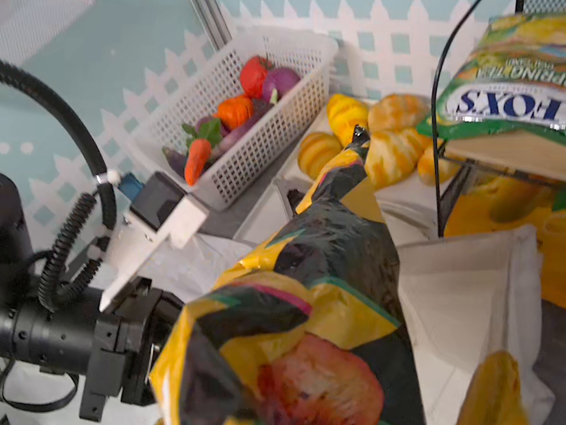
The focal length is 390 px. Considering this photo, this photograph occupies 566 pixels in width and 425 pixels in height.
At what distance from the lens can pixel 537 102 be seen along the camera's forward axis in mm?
327

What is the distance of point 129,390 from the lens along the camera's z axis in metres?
0.253

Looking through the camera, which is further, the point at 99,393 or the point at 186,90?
the point at 186,90

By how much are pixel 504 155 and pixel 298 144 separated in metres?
0.376

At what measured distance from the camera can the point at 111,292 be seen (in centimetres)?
24.7

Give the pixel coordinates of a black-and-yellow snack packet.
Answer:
(311, 379)

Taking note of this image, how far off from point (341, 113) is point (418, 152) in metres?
0.145

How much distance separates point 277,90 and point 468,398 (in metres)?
0.606

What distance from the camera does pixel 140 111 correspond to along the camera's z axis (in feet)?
2.612

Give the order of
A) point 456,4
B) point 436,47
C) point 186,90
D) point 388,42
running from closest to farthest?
1. point 456,4
2. point 436,47
3. point 388,42
4. point 186,90

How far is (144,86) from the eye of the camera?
0.789 m

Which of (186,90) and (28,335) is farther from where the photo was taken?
(186,90)

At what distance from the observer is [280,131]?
66.0 centimetres

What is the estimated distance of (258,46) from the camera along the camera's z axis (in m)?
0.809

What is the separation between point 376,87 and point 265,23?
249 millimetres

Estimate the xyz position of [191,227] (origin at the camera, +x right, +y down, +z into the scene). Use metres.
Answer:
(-0.063, 0.009, 0.257)

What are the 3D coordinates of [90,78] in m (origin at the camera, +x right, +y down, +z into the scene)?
(-0.361, -0.234, 0.705)

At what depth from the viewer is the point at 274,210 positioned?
62.4 centimetres
